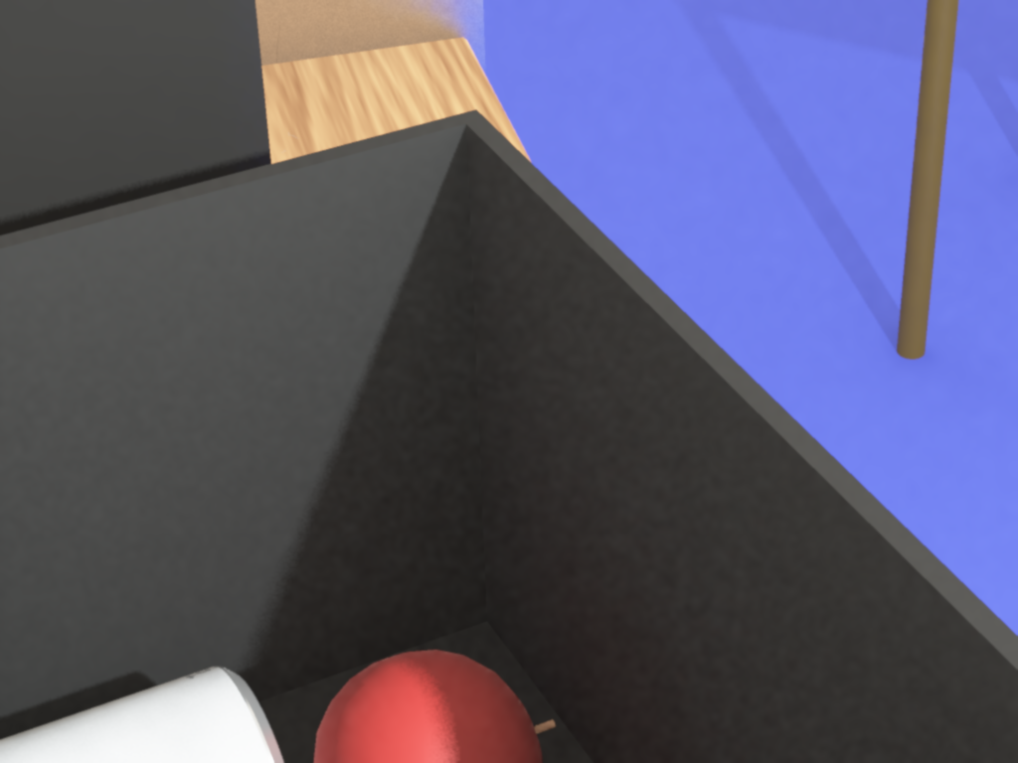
Give me the depth of the spot at (103, 388). Report lengths in mm.
about 747mm
depth from camera for the spot at (677, 286)
Report lengths in mm.
about 2379mm
Can you tell how far the spot at (612, 547) is from the camera? Report lengths in mm.
about 748mm
The spot at (436, 188) is how far from the camera? Report lengths in mm.
about 766mm
Which one is more in the foreground, the spot at (154, 725) or the spot at (784, 56)?
the spot at (154, 725)
